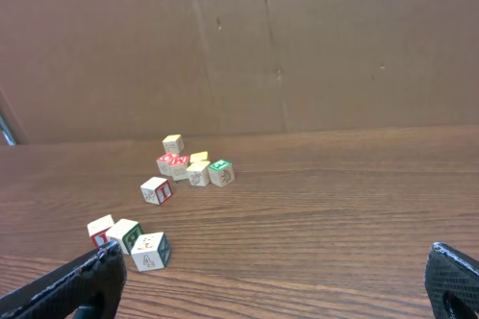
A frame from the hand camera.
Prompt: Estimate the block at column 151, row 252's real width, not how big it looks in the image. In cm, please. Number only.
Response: 4.3

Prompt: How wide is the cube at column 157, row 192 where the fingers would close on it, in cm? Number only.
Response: 4.3

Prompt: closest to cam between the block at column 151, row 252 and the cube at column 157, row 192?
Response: block

